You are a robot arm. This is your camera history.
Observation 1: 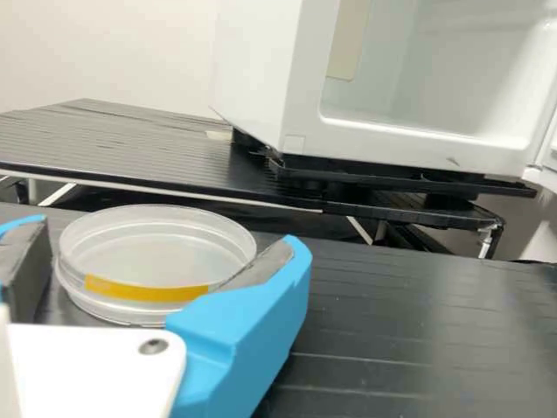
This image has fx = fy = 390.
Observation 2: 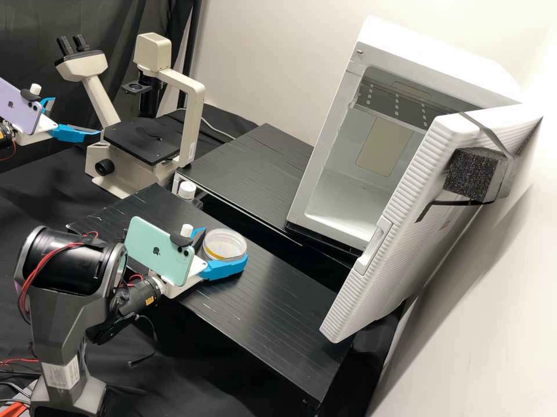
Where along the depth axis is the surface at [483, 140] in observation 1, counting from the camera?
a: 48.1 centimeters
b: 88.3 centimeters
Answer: a
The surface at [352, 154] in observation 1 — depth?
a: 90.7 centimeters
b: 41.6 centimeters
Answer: b
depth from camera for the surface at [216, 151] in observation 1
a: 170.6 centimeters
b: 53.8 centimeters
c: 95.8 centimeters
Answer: b
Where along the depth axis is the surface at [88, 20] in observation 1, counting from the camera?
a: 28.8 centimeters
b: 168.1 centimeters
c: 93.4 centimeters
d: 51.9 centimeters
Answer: c
